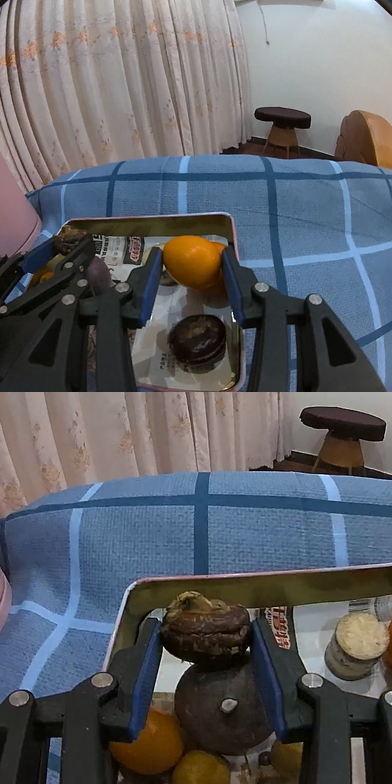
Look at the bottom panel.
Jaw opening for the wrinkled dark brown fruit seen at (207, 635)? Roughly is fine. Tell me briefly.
Something like 4 centimeters.

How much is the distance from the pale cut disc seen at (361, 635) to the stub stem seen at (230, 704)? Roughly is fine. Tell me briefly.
8 centimeters

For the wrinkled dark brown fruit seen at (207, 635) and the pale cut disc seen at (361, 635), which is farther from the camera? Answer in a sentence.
The pale cut disc is more distant.

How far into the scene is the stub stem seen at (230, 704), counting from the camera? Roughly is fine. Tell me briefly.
Estimated at 10 centimeters.

